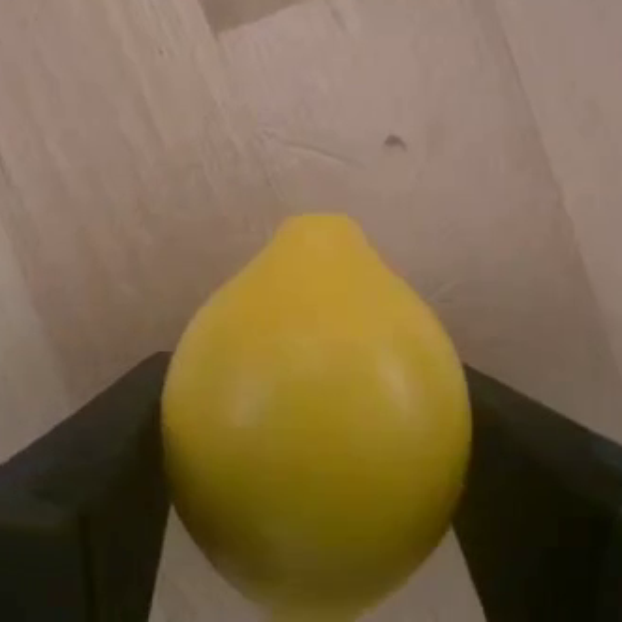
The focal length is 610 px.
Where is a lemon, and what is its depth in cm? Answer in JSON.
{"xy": [318, 404], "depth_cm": 7.3}
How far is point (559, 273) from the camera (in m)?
0.108
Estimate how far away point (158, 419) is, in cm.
8.1
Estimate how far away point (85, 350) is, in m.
0.110
